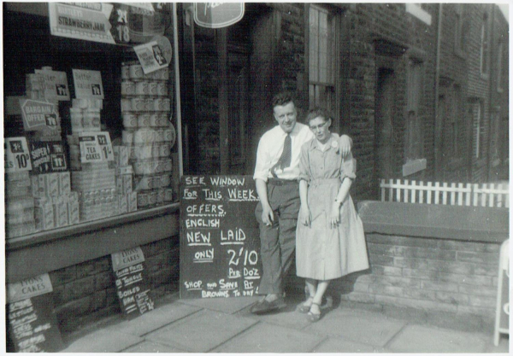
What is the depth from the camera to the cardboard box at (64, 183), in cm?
437.5
